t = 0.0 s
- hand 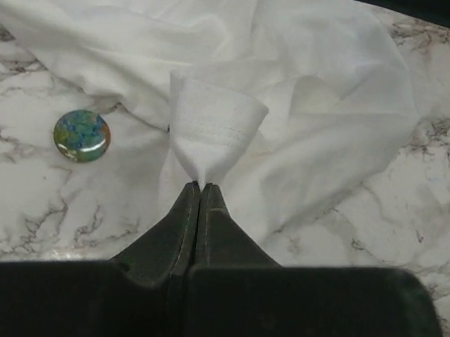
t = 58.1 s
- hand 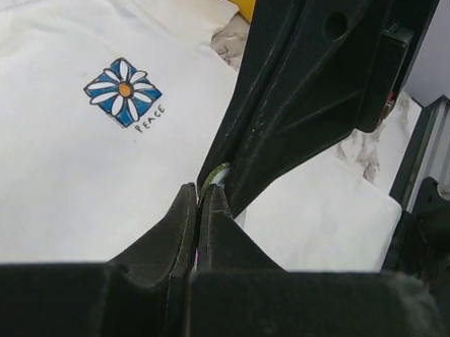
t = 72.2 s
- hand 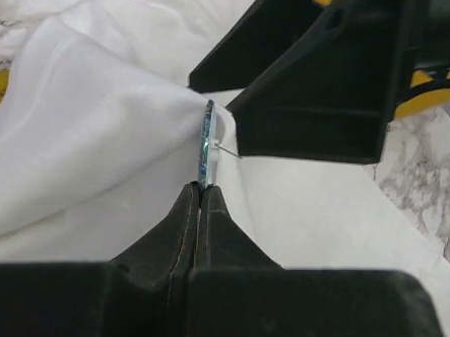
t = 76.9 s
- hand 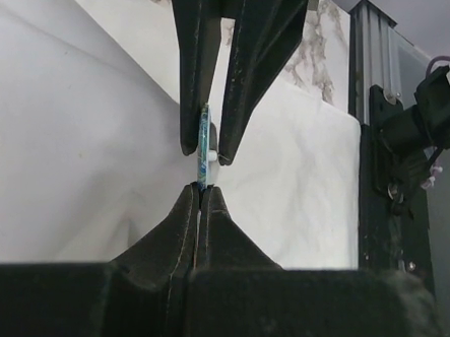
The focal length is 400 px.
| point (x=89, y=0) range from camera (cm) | 39 |
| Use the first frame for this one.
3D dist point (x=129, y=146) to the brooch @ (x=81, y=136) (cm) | 4 |
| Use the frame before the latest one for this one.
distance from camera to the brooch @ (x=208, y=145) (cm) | 16 |
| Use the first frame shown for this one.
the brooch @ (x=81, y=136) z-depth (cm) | 31 |
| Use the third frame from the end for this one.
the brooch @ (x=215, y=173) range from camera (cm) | 15 |
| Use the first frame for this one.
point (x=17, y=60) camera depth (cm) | 32 |
